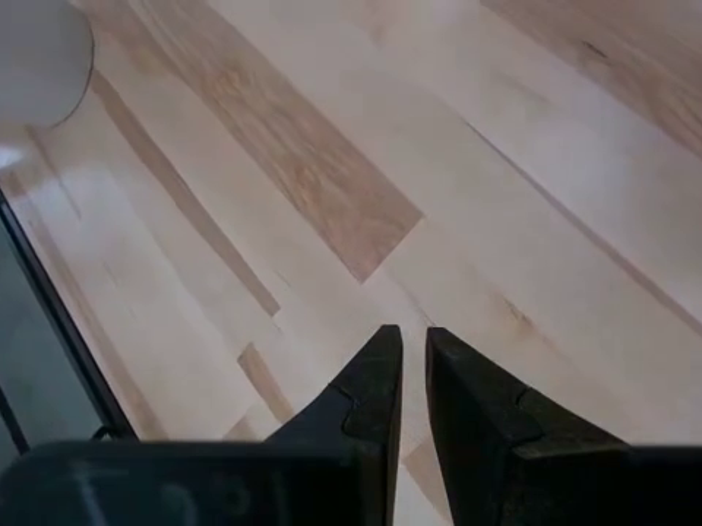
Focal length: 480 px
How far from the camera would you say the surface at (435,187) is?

22.2cm

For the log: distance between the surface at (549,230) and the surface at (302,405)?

15.1cm

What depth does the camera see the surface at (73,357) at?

35.0cm

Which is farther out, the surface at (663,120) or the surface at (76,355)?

The surface at (76,355)

